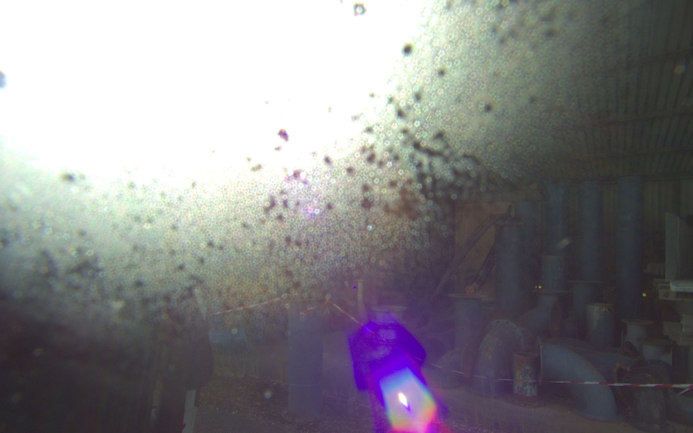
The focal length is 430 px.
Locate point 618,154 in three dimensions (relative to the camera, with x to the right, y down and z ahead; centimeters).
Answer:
(811, -175, 1312)

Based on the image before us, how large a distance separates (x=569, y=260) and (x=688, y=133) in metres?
7.74

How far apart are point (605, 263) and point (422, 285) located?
6.86 metres

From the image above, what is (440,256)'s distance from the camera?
18.8 m

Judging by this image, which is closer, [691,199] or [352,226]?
[691,199]

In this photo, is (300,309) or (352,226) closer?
(300,309)

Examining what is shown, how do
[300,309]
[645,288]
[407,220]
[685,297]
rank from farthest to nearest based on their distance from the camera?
[407,220], [300,309], [645,288], [685,297]

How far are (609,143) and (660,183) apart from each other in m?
4.05

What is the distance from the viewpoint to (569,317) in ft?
21.3

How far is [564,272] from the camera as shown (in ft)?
20.5

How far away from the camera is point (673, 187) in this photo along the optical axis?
581 inches

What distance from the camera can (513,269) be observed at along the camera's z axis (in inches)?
241

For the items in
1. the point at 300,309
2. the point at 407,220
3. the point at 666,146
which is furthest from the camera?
the point at 407,220

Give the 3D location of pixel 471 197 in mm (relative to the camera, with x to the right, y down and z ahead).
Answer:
(5278, -753, 18273)

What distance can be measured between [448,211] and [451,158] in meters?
4.60

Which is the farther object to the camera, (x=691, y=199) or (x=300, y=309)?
(x=691, y=199)

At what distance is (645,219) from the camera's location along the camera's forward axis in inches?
242

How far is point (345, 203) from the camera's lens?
721 inches

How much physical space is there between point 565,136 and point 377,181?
7683mm

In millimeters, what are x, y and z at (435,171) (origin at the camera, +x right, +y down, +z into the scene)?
(3332, -1611, 16121)

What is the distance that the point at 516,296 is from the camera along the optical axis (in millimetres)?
6068

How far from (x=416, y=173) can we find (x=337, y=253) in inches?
189

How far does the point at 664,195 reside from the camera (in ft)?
48.7
